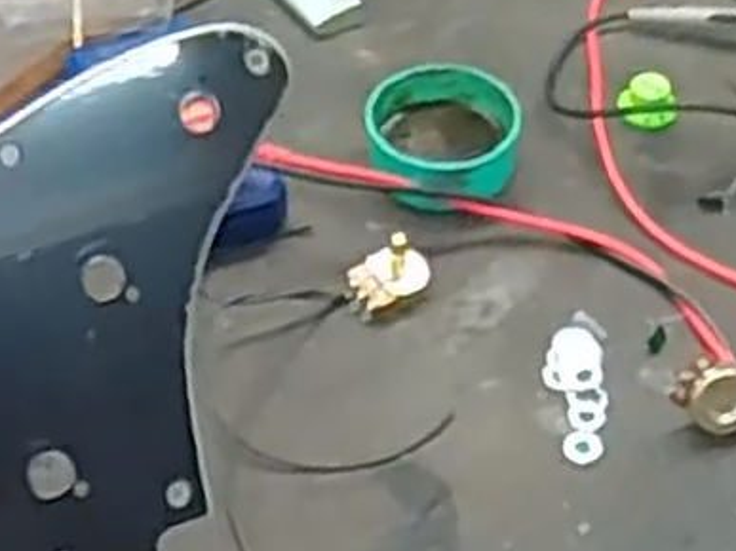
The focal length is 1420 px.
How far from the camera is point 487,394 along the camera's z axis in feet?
1.666

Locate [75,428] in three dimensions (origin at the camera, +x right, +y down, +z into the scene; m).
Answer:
(-0.062, 0.032, 0.311)

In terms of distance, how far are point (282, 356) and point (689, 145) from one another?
0.197 m

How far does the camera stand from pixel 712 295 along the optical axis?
534 millimetres

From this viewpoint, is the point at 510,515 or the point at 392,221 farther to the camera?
the point at 392,221

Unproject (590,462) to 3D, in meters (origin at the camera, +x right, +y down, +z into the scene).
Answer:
(0.076, 0.064, 0.488)

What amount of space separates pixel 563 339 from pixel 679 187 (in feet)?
0.321

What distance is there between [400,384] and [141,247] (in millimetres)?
209

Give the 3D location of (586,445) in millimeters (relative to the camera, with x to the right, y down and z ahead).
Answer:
(75, 59, 490)

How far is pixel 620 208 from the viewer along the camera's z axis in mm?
565

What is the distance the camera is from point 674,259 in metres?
0.547

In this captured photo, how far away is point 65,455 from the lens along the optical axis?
30.9 cm

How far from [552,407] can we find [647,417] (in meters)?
0.033

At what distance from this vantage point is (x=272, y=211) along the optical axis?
1.811 ft

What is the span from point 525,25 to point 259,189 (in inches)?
6.55

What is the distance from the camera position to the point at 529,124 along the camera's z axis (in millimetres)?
589

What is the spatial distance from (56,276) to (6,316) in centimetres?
1.3

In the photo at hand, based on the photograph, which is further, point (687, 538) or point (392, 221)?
point (392, 221)

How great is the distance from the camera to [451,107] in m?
0.585

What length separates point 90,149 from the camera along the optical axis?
312 mm
